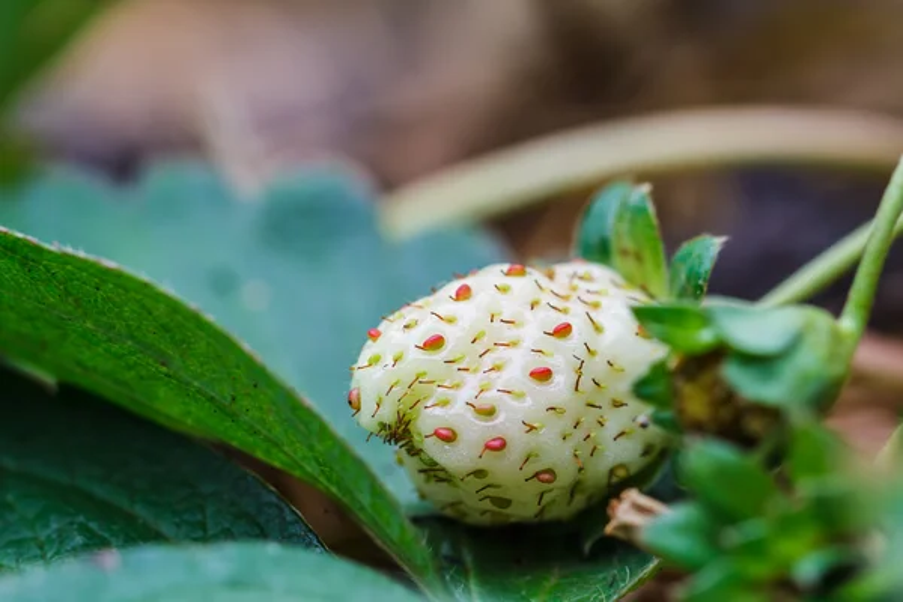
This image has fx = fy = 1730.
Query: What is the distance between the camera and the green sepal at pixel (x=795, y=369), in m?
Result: 0.122 metres
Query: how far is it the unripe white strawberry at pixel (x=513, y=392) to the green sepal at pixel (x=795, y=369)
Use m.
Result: 0.025 metres
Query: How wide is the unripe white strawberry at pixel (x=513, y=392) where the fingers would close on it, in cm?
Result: 2.1 centimetres
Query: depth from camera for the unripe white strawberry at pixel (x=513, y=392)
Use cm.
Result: 13.8 centimetres
